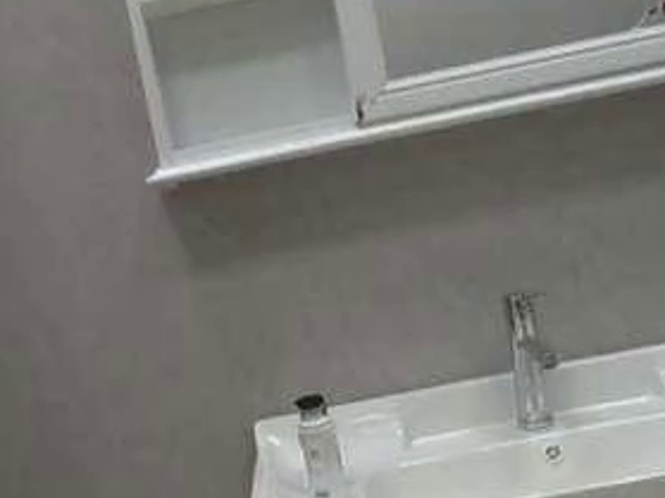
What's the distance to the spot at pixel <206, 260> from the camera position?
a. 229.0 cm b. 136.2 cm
b. 136.2 cm
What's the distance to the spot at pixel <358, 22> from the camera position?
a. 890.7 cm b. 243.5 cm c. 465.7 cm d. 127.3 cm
d. 127.3 cm
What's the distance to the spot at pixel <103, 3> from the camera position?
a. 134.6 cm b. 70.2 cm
a. 134.6 cm
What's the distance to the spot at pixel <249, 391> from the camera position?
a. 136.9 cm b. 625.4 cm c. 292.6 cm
a. 136.9 cm
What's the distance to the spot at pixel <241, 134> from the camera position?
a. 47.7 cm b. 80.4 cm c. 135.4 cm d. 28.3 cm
c. 135.4 cm
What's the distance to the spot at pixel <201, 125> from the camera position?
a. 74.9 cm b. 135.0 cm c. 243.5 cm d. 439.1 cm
b. 135.0 cm
